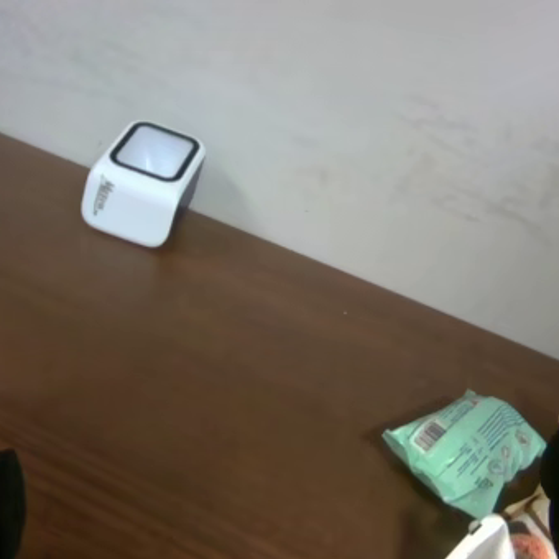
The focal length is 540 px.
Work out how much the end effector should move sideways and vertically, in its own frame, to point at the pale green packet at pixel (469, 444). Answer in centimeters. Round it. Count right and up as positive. [13, -17]
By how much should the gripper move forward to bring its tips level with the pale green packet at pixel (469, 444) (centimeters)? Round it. 22
